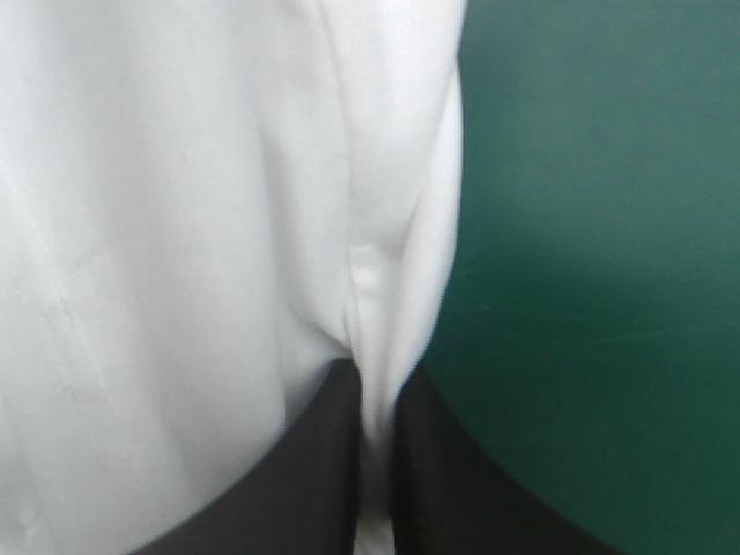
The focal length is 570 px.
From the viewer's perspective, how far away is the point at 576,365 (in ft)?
0.372

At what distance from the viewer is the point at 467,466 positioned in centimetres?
7.9

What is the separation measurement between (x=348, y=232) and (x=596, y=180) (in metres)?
0.045

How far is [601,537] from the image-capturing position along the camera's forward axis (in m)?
0.126

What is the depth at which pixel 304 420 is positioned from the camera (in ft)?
0.300

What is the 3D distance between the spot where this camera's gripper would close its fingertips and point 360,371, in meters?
0.015

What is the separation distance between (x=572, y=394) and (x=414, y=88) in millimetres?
68

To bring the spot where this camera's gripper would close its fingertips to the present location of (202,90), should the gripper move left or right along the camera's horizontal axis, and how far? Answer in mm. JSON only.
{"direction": "left", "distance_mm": 31}

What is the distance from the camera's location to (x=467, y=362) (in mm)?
115

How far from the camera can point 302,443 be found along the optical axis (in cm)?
8.5

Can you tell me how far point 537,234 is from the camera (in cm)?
10.3

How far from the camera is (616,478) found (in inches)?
4.75

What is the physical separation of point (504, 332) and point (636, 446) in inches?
1.48

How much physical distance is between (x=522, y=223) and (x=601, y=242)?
14 millimetres

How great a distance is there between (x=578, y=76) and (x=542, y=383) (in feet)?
0.193

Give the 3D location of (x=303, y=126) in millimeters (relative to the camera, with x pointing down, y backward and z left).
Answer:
(-23, -104, 12)

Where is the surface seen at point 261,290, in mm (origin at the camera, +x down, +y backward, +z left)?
(8, -114, 21)

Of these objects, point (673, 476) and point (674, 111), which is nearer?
point (674, 111)

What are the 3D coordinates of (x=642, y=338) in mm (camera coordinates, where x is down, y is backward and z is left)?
(17, -110, -52)

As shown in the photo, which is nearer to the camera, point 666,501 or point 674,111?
point 674,111

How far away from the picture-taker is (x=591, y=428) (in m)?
0.117

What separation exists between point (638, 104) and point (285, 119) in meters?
0.060

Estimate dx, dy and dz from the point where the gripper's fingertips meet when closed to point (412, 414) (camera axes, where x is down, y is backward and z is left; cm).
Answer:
(-0.5, 2.8, -0.6)

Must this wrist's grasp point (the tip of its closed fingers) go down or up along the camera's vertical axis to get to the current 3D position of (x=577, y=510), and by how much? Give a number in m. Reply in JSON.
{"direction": "down", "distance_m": 0.024}
